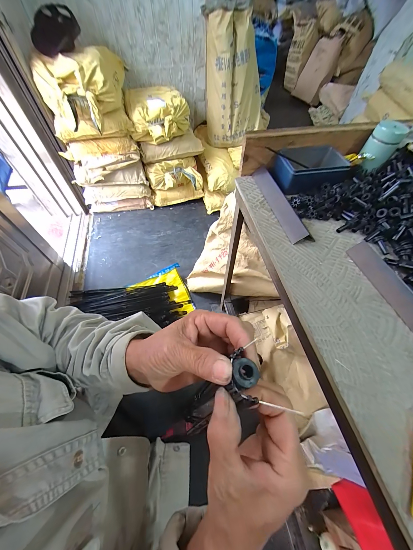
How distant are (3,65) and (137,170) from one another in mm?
746

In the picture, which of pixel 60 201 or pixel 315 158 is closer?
pixel 315 158

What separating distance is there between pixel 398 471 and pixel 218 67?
5.938 ft

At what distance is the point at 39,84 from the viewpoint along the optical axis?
1126mm

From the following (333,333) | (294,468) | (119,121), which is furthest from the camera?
(119,121)

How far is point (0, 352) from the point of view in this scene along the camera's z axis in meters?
0.194

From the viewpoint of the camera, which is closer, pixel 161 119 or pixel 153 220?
pixel 161 119

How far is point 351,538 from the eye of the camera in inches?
23.93

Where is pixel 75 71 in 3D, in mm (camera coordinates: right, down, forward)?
(-697, -1085, 1109)

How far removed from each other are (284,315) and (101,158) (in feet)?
5.019

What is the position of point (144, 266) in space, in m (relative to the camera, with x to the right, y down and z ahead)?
(-0.426, -0.061, 1.426)

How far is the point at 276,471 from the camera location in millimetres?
130

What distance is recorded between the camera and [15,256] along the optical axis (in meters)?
1.001

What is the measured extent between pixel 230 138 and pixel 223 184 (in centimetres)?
35.3

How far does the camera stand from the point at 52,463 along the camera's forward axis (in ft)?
0.554

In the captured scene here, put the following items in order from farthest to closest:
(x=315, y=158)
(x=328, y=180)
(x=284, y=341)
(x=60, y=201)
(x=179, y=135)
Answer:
(x=60, y=201) → (x=179, y=135) → (x=284, y=341) → (x=315, y=158) → (x=328, y=180)

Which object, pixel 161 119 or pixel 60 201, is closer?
pixel 161 119

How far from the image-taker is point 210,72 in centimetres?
137.5

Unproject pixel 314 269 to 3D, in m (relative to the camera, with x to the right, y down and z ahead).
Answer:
(0.197, -0.010, 0.381)

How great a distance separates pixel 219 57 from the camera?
3.864ft

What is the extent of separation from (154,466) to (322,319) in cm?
39.1

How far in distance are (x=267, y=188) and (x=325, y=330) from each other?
1.143ft

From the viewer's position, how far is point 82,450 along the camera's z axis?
20.5 cm
